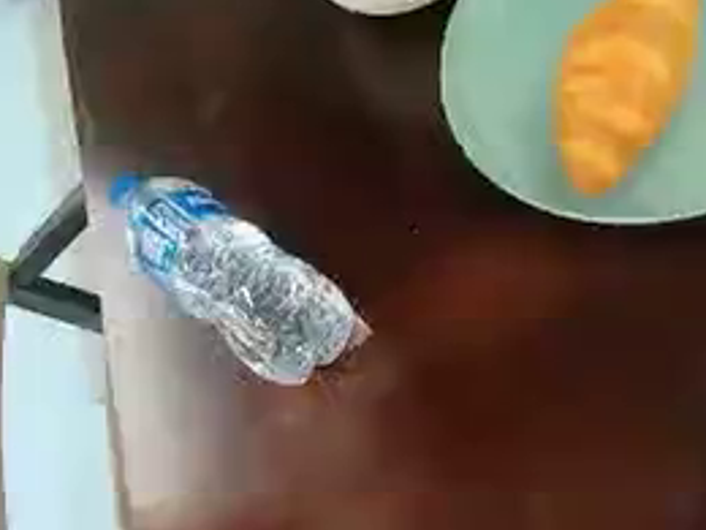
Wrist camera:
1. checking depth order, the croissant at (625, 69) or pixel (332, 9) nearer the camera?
the croissant at (625, 69)
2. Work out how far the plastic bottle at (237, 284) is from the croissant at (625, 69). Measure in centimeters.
roughly 22.7 centimeters
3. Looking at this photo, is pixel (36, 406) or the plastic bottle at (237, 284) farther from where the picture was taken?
pixel (36, 406)
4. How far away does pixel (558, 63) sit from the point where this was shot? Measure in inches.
roughly 15.8 inches
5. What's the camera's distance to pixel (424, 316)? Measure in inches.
roughly 14.5 inches
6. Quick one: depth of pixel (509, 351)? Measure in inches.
roughly 13.1 inches
